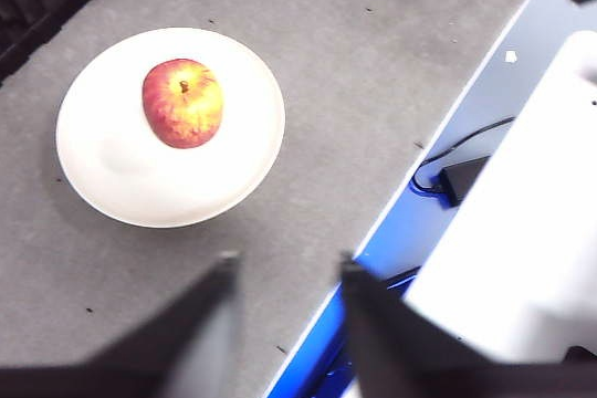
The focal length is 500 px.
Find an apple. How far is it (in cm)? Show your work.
Location: (184, 103)
Edges: (182, 59), (182, 148)
Size in pixels = 148 − 59 = 89 px
Actual size ≈ 8.0 cm
Depth = focal length × actual size ÷ size in pixels = 500 × 8.0 ÷ 89 = 44.9 cm
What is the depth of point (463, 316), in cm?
40.9
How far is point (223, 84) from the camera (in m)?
0.492
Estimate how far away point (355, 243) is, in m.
0.437
